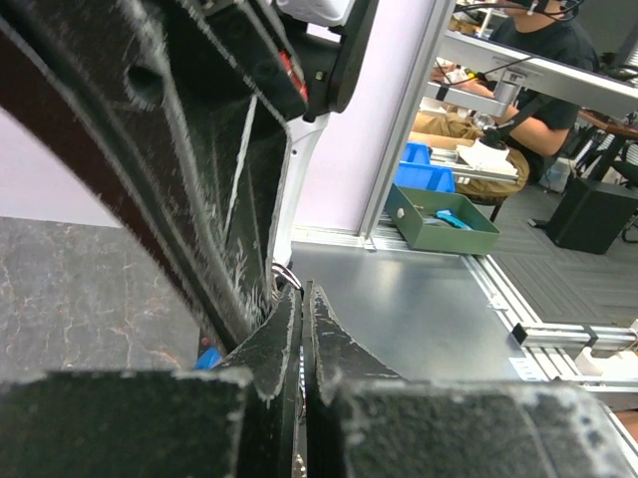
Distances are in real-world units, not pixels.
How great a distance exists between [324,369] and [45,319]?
24.20 inches

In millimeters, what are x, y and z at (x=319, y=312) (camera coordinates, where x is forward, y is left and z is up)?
(113, 0, -19)

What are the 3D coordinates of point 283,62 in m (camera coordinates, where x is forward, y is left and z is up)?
(0.135, 0.011, 0.056)

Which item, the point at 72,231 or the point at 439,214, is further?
the point at 439,214

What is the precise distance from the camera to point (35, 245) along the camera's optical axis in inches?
26.48

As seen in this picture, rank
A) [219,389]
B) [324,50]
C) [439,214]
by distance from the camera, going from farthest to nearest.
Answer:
[439,214]
[324,50]
[219,389]

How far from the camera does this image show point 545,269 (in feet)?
8.744

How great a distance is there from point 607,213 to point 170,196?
133.64 inches

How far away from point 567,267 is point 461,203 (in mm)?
2123

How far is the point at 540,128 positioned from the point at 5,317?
4.704 feet

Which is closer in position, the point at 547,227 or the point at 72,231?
the point at 72,231

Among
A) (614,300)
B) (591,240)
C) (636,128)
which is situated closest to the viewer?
(614,300)

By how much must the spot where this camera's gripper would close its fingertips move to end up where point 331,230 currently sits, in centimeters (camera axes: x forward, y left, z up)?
(75.2, -3.0, 3.7)

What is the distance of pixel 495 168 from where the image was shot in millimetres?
1369

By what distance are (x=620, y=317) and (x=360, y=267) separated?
227.1cm

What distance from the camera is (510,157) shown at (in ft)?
4.810

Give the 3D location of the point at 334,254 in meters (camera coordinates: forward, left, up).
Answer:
(0.839, -0.029, -0.030)

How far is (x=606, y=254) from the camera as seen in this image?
10.050ft

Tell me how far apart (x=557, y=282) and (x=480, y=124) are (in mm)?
1394

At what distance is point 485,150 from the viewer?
137.3cm

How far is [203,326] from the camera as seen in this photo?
119mm

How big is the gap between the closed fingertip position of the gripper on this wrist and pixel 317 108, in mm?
296

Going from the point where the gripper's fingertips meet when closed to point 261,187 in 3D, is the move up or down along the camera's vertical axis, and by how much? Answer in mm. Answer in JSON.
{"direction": "up", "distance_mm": 36}

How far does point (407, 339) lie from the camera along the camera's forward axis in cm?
68.7

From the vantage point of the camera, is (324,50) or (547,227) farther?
(547,227)

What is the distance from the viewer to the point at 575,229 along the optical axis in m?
2.943

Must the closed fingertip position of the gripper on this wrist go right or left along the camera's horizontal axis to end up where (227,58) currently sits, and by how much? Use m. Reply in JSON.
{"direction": "left", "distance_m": 0.020}
